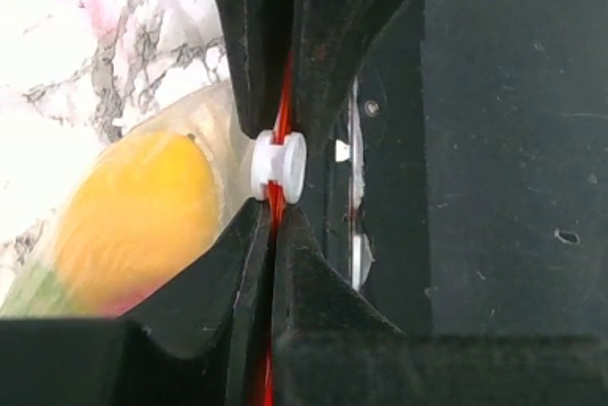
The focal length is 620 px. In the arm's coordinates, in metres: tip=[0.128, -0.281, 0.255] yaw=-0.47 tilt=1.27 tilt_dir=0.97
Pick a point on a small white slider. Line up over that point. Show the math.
Small white slider: at (278, 163)
Spot straight below the gripper: (134, 318)
Error right in the picture ≈ -0.006 m (measured parallel to the ground, though from here the point appears right of the landing spot)
Error up in the picture ≈ 0.009 m
Picture right, in the arm's axes = (cos(yaw), sin(yaw)) = (cos(-0.47), sin(-0.47)) = (0.892, -0.453)
Picture up, in the arm's axes = (-sin(yaw), cos(yaw)) = (0.453, 0.892)
Move = error right × picture right + error up × picture up = -0.006 × (0.892, -0.453) + 0.009 × (0.453, 0.892) = (-0.001, 0.011) m
New position = tip + move = (0.128, -0.281) + (-0.001, 0.011) = (0.127, -0.270) m
Distance to move = √((-0.001)² + 0.011²) = 0.011 m
Already lined up (within 0.02 m)? 0.011 < 0.02, so yes
